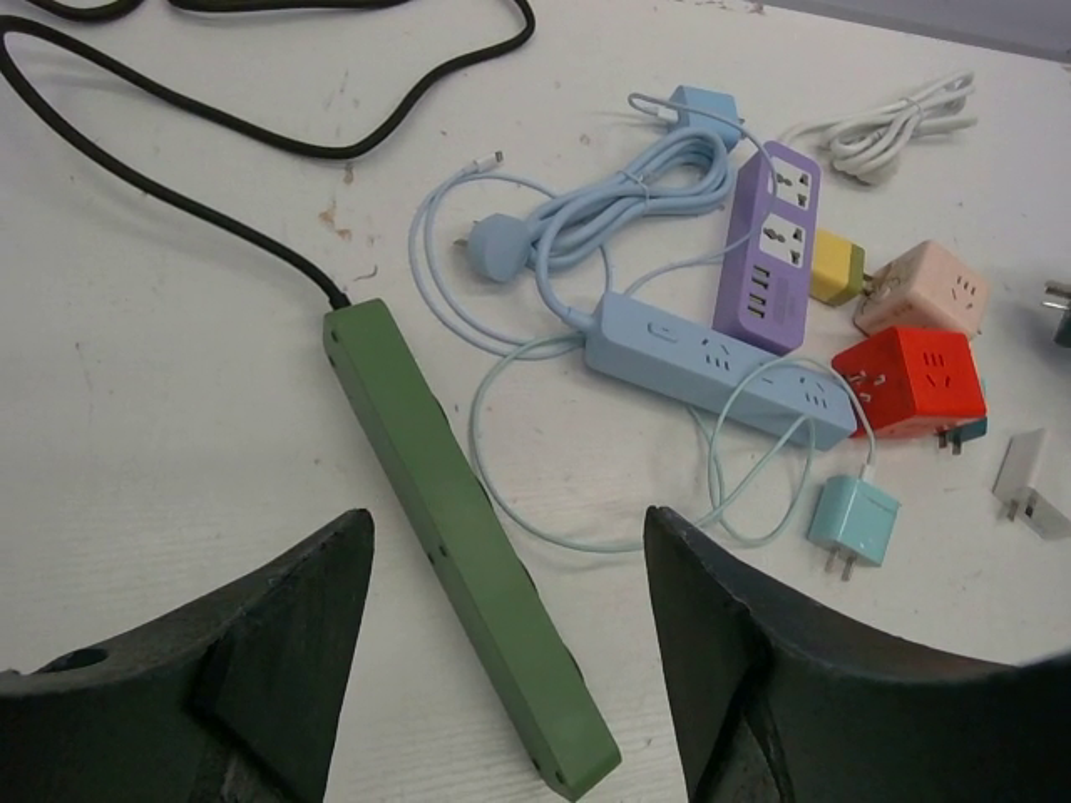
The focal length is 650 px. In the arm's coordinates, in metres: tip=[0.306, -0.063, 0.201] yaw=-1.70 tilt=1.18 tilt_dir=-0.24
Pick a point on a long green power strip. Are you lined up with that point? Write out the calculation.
Long green power strip: pixel (461, 536)
Spot straight below the gripper: (415, 574)
Gap right in the image: about 0.014 m
Gap up in the image: about 0.014 m
Image right, in the arm's axes = (cos(yaw), sin(yaw)) = (cos(-1.70), sin(-1.70)) = (-0.129, -0.992)
Image up, in the arm's axes = (-sin(yaw), cos(yaw)) = (0.992, -0.129)
Move = gap right * image right + gap up * image up = 0.014 * (-0.129, -0.992) + 0.014 * (0.992, -0.129) = (0.012, -0.016) m
New position = tip + move = (0.306, -0.063) + (0.012, -0.016) = (0.318, -0.079) m
Length of the move = sqrt(0.012^2 + (-0.016)^2) = 0.02000 m
Lined up (within 0.02 m)? 0.02000 >= 0.02, so no
